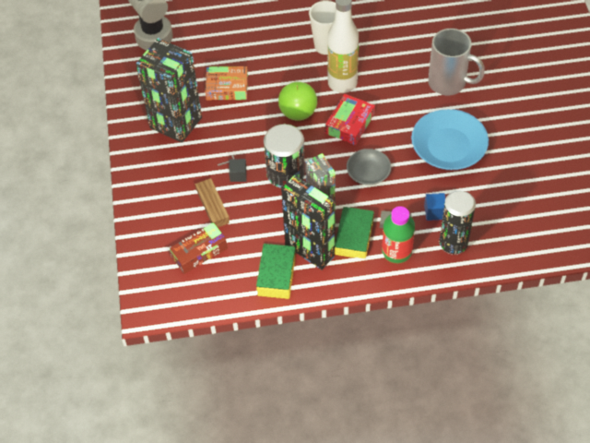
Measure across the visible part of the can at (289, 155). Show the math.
Real size ≈ 7.0 cm
Opposite edges: (266, 156), (304, 155)
Apparent size = √((304 − 266)² + (156 − 155)²) = 38 px
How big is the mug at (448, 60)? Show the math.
Real size ≈ 12.2 cm
Opposite edges: (436, 34), (462, 88)
Apparent size = √((462 − 436)² + (88 − 34)²) = 60 px
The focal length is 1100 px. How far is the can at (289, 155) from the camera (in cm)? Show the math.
Distance = focal length × real size ÷ apparent size = 1100 × 7.0 ÷ 38 = 202.6 cm
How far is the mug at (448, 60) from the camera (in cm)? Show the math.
Distance = focal length × real size ÷ apparent size = 1100 × 12.2 ÷ 60 = 223.7 cm
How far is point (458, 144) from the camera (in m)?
2.149
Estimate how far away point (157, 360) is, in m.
2.629
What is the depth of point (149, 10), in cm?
221.7
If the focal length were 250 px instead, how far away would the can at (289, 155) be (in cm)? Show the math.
Distance = focal length × real size ÷ apparent size = 250 × 7.0 ÷ 38 = 46.1 cm
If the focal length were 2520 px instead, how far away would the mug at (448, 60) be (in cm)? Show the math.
Distance = focal length × real size ÷ apparent size = 2520 × 12.2 ÷ 60 = 512.4 cm
